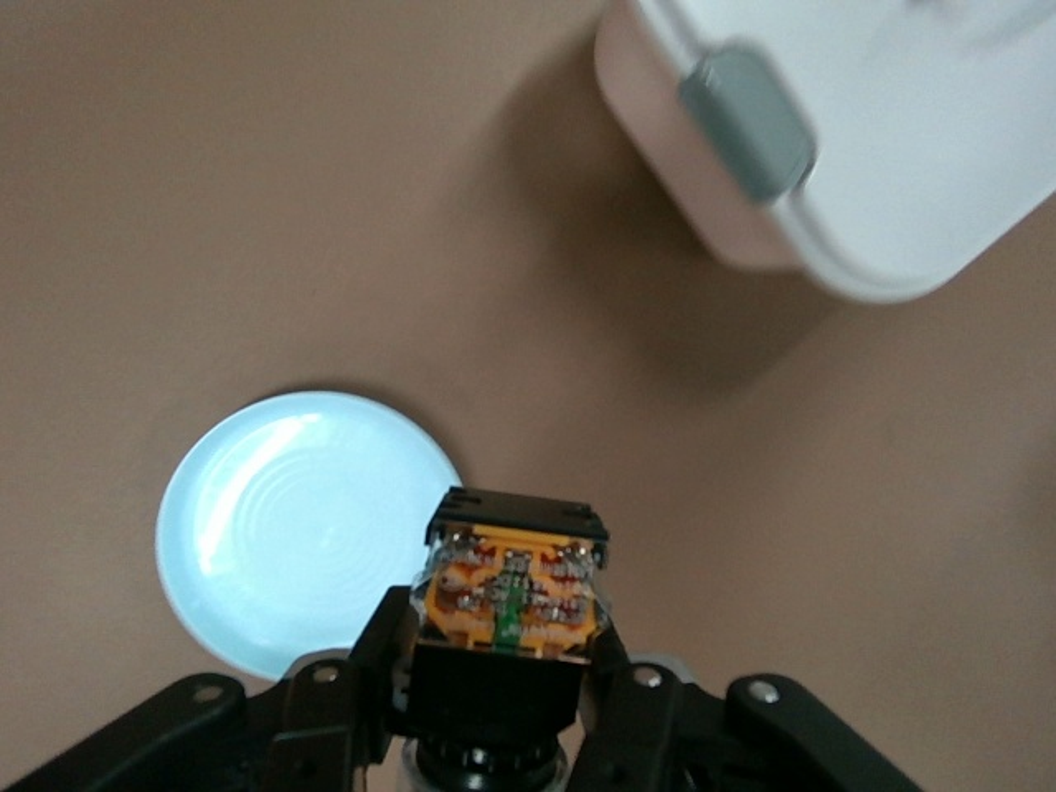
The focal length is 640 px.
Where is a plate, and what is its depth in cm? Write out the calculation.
Pixel: (294, 512)
Opposite edges: (192, 633), (395, 412)
Size in the image = √((395 − 192)² + (633 − 412)²) = 300 px
True size ≈ 18.1 cm
Depth = focal length × true size / size in the image = 640 × 18.1 / 300 = 38.6 cm
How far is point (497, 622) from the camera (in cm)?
11.9
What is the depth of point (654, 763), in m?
0.09
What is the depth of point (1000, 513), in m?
0.51
